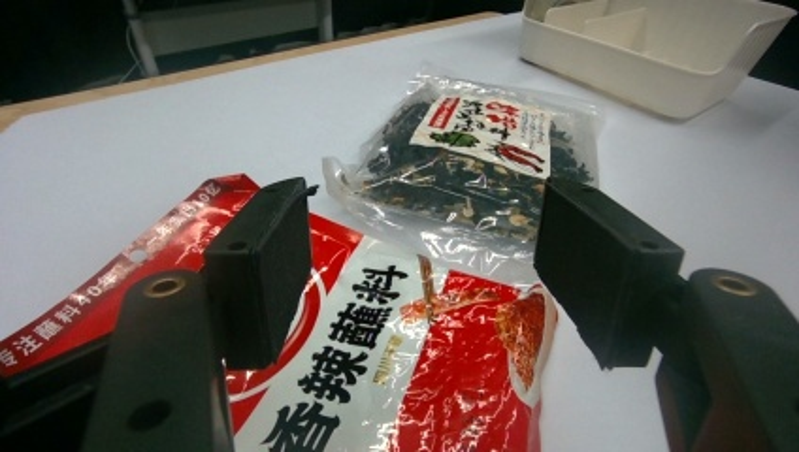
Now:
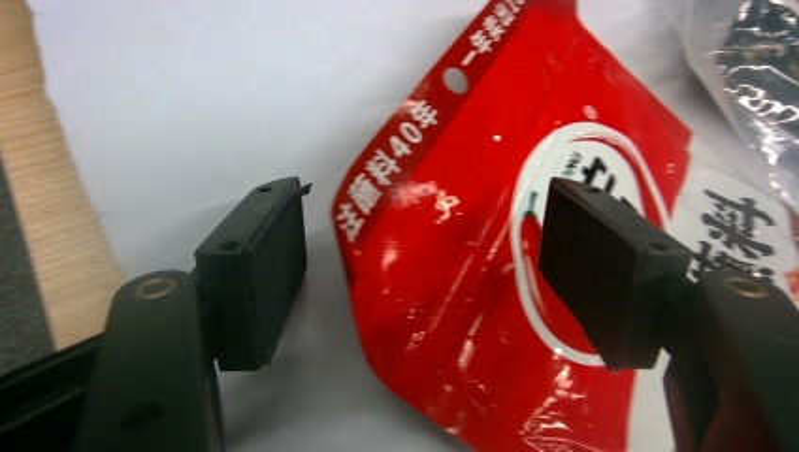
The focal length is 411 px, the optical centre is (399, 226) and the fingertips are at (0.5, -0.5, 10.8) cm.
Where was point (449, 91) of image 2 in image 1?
[130, 262]
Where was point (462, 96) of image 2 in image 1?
[141, 263]
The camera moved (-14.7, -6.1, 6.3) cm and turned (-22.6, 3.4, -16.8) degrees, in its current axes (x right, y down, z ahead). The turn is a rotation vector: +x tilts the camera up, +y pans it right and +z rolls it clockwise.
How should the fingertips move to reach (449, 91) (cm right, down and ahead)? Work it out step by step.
Same point in image 1: (130, 262)
Lens distortion: small
With the camera's turn undone = (130, 262) rotated by (22.6, -3.4, 16.8) degrees = (95, -1)
Parallax in x = 95 - 449 = -354 px
Pixels from centre = 95 - 399 = -304 px
Depth = (focal length * move right - pixels from centre * move ahead) / parallax = (411 * (-14.7) - (-304) * 6.3) / (-354) = (-6041.7 - (-1915.2)) / (-354) = -4126.5 / (-354) = 11.7 cm
Right of the camera = (x - centre x) * depth / focal length = (449 - 399) * 11.7 / 411 = 1.4 cm
Down from the camera = (y - centre y) * depth / focal length = (91 - 226) * 11.7 / 411 = -3.8 cm
Offset = (right, down, depth) - fingertips = (1.4, -3.8, 11.7) - (0.5, -0.5, 10.8) = (0.9, -3.3, 0.9) cm
Would the fingertips close on that exact spot? no
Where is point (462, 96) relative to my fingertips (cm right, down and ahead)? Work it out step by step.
Same point in image 1: (141, 263)
Lens distortion: small
With the camera's turn undone = (141, 263) rotated by (22.6, -3.4, 16.8) degrees = (108, 4)
Parallax in x = 108 - 462 = -354 px
Pixels from centre = 108 - 399 = -291 px
Depth = (focal length * move right - pixels from centre * move ahead) / parallax = (411 * (-14.7) - (-291) * 6.3) / (-354) = (-6041.7 - (-1833.3)) / (-354) = -4208.4 / (-354) = 11.9 cm
Right of the camera = (x - centre x) * depth / focal length = (462 - 399) * 11.9 / 411 = 1.8 cm
Down from the camera = (y - centre y) * depth / focal length = (96 - 226) * 11.9 / 411 = -3.8 cm
Offset = (right, down, depth) - fingertips = (1.8, -3.8, 11.9) - (0.5, -0.5, 10.8) = (1.3, -3.3, 1.1) cm
Would the fingertips close on that exact spot? no
